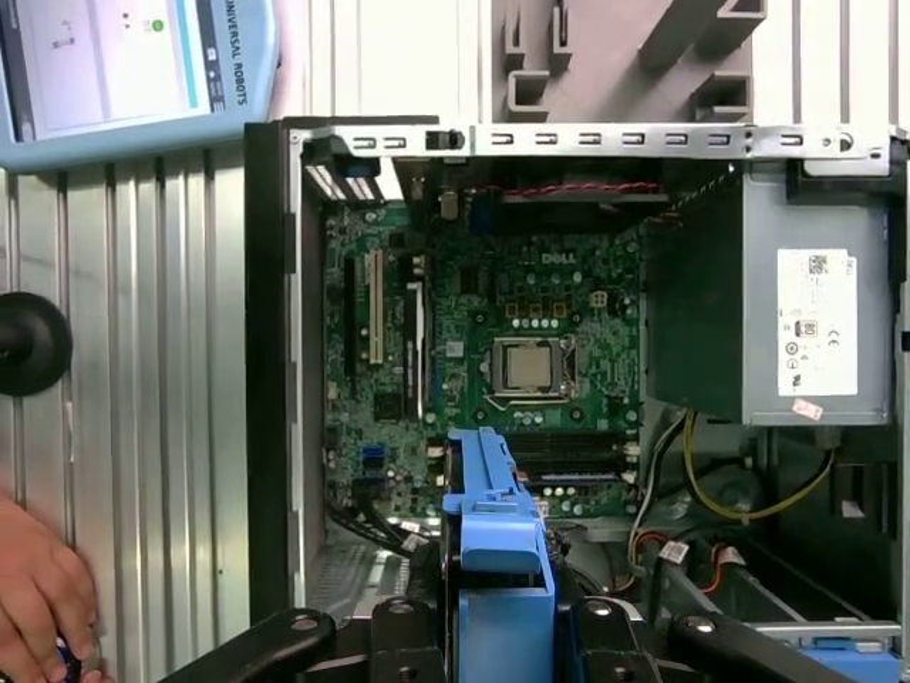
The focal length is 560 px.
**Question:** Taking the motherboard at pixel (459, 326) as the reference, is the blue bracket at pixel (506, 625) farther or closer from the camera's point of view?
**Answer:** closer

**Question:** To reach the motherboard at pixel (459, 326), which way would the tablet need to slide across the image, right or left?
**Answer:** right

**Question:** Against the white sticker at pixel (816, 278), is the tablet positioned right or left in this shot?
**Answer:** left

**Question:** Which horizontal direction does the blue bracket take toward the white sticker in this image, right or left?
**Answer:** right

